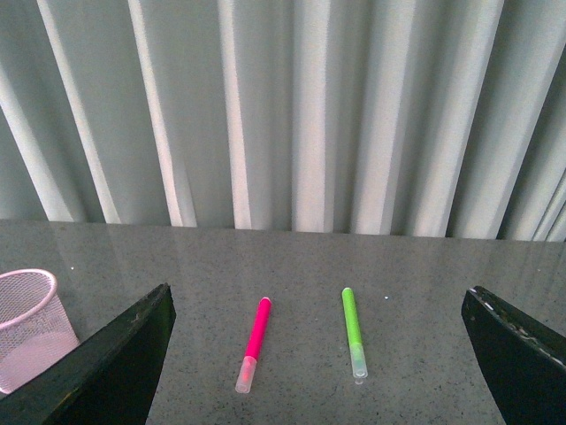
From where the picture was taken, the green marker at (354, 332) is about 0.42 m away.
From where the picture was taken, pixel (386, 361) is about 0.40 m away.
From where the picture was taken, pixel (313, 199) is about 0.63 m away.
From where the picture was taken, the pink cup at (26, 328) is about 0.33 m away.
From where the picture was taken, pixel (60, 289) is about 0.52 m away.
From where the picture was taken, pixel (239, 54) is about 0.50 m away.
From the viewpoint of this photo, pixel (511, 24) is 0.48 m away.
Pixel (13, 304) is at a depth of 0.38 m.
